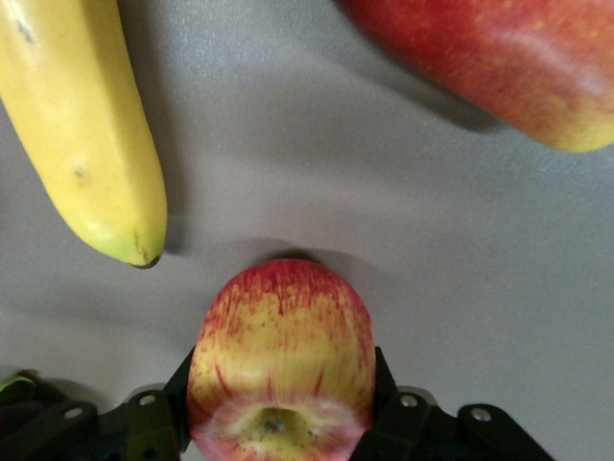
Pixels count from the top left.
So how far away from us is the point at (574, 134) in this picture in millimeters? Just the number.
104
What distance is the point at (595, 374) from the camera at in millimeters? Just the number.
184
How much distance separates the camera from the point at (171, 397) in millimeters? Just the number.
119
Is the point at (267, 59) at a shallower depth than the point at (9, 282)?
Yes.
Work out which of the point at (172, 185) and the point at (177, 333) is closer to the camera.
point at (172, 185)
